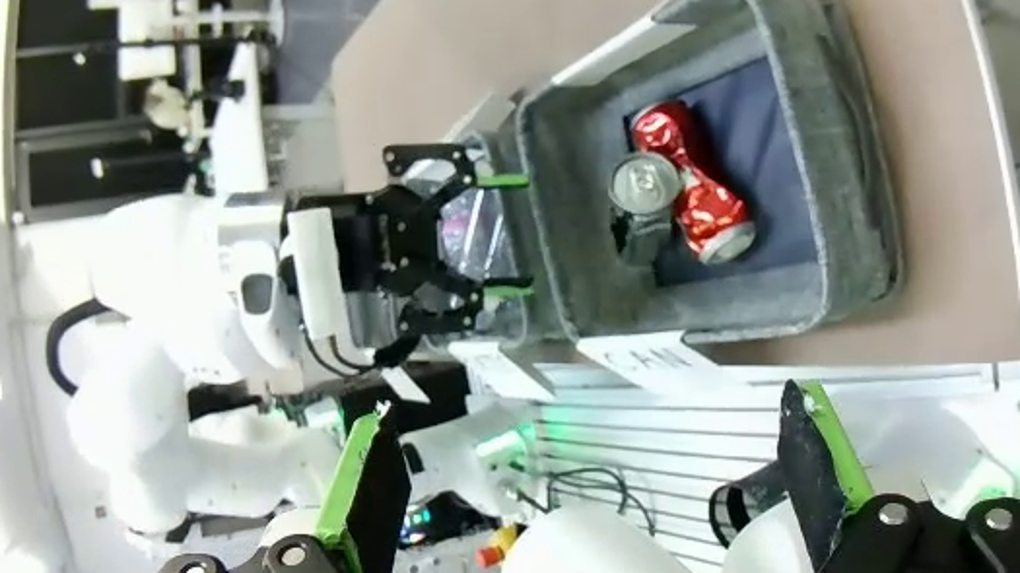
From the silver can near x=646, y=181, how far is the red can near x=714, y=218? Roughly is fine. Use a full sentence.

The actual distance between the silver can near x=646, y=181 and the red can near x=714, y=218 is close to 2 inches.

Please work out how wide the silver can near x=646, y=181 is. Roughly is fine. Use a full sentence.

A grasp on the silver can near x=646, y=181 requires a jaw opening of about 2 inches.

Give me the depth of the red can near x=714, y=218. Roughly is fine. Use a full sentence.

Judging by eye, the red can near x=714, y=218 is 21 inches from the camera.

